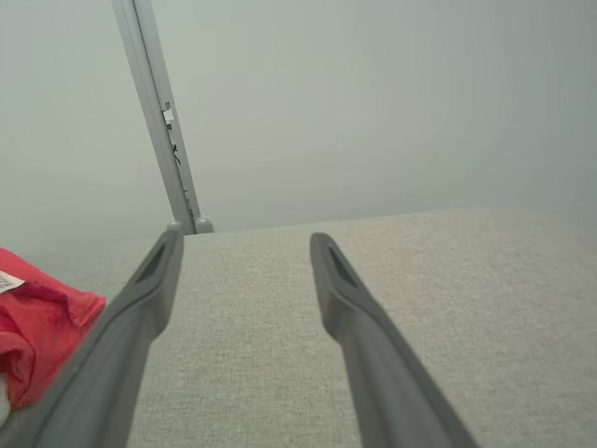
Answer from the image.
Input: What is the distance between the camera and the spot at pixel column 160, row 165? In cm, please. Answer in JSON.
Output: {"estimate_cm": 66.1}
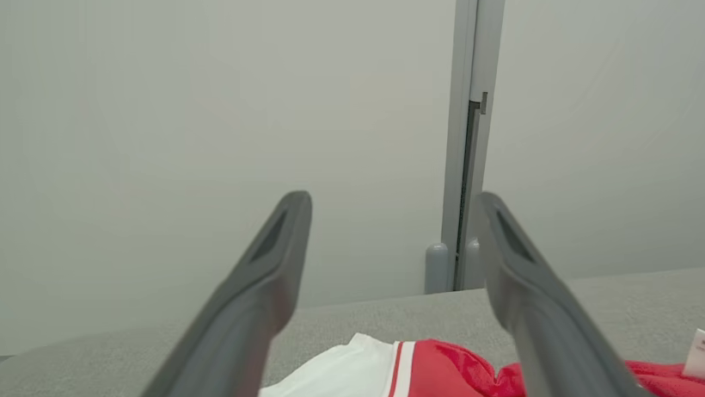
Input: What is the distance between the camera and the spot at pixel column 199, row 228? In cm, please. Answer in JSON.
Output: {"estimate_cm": 69.5}
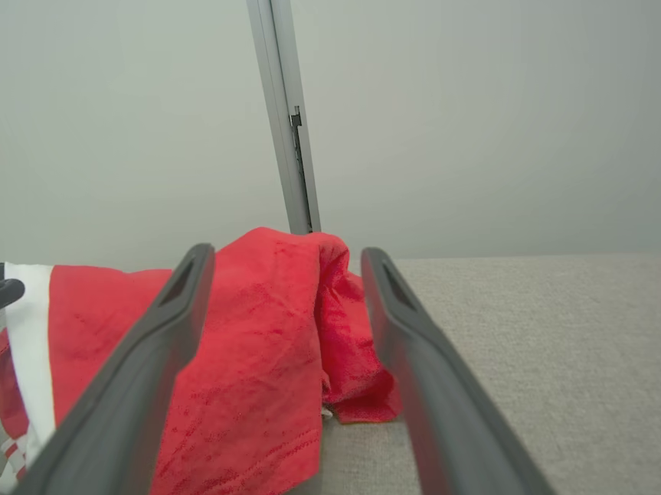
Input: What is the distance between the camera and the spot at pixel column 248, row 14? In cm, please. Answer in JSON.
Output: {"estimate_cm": 57.4}
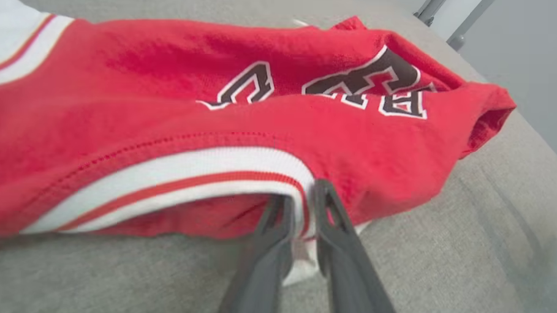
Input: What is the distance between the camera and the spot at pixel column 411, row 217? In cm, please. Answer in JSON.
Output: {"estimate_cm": 19.4}
